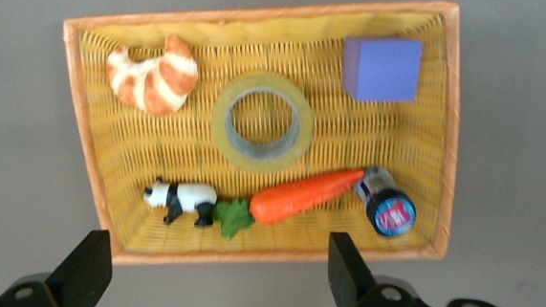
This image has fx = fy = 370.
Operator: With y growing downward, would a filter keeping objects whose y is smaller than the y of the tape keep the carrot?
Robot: no
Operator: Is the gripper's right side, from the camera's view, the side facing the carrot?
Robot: yes
